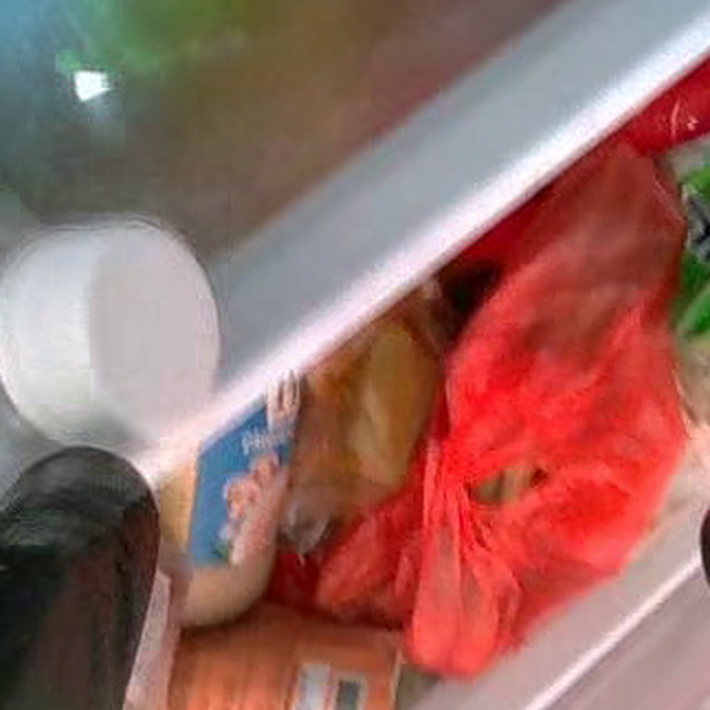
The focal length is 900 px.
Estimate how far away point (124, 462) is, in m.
0.100
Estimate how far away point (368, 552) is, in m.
0.320
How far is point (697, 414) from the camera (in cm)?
29.1
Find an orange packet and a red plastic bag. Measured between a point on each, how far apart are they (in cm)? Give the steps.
Orange packet: pixel (280, 689), depth ≈ 30.1 cm
Red plastic bag: pixel (559, 407), depth ≈ 27.7 cm
Gap in the image plane ≈ 12.8 cm
Depth gap = 30.1 - 27.7 = 2.4 cm
Total distance = sqrt(gap in the image plane^2 + depth gap^2) = sqrt(12.8^2 + 2.4^2) = 13.0 cm
